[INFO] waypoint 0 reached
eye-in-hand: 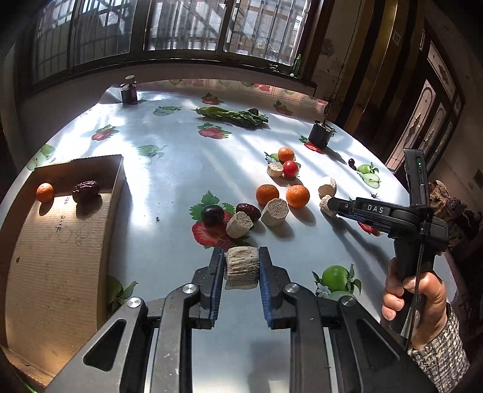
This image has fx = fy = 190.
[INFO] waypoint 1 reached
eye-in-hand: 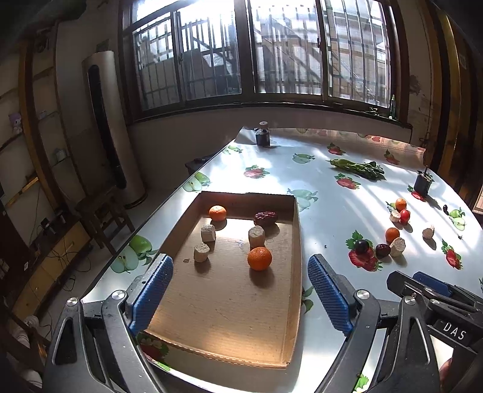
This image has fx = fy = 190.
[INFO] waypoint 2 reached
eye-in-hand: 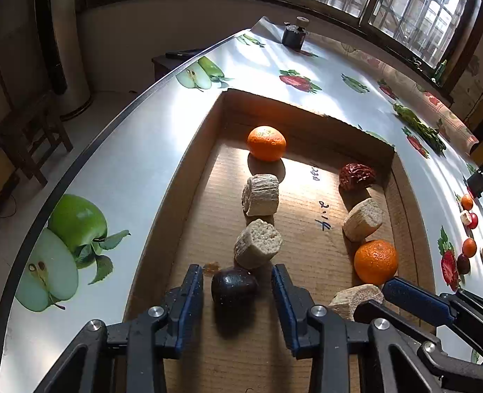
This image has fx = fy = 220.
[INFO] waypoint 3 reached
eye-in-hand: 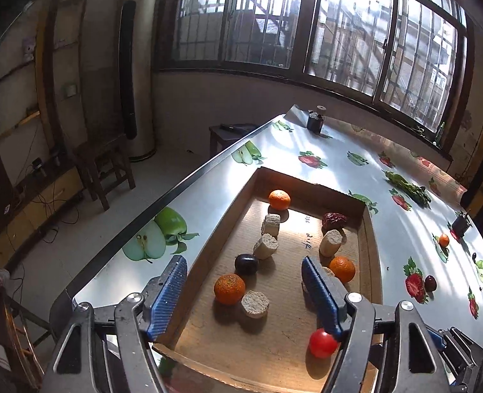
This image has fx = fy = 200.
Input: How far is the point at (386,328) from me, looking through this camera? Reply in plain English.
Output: Roughly 51 mm from the viewpoint.
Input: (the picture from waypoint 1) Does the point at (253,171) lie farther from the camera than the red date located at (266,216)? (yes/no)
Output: Yes
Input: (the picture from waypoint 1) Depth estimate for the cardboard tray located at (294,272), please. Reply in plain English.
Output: The depth is 244 mm.
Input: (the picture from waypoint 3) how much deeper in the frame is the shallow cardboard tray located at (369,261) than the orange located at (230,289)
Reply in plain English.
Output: by 43 mm
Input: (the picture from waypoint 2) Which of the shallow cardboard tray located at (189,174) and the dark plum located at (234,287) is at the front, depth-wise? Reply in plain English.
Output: Closer: the dark plum
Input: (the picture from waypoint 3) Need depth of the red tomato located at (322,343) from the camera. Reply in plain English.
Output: I'd say 130 mm.
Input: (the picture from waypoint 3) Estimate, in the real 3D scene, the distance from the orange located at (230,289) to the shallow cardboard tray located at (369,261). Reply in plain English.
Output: 191 mm or so.
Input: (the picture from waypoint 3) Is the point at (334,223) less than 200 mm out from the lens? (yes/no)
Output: No
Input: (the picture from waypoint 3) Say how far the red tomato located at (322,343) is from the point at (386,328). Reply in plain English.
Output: About 114 mm, straight-line.
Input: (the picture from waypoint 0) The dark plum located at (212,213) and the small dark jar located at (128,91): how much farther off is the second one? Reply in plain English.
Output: The small dark jar located at (128,91) is 243 mm farther back.
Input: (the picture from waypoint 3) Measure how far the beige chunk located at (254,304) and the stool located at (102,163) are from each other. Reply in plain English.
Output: Roughly 1881 mm in a straight line.
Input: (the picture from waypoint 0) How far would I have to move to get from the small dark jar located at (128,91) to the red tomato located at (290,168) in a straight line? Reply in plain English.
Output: Looks like 574 mm.
